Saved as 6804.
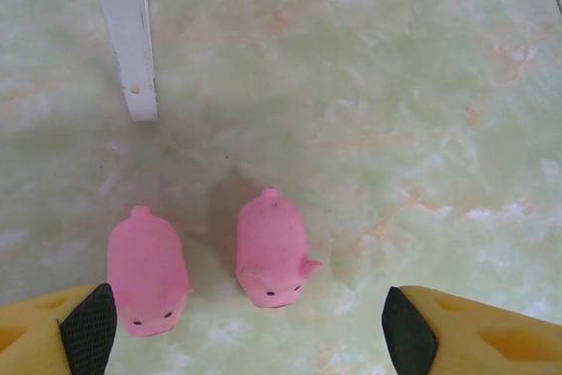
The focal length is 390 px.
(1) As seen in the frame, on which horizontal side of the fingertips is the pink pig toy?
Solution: left
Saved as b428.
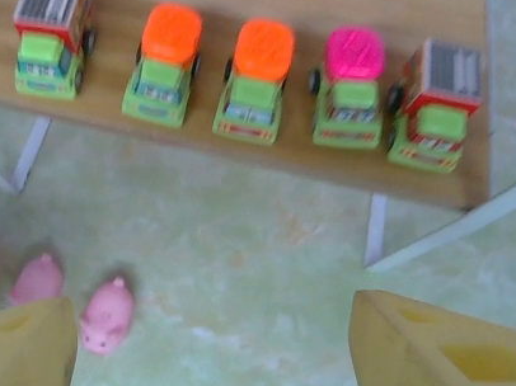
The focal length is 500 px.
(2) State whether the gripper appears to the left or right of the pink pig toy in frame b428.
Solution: right
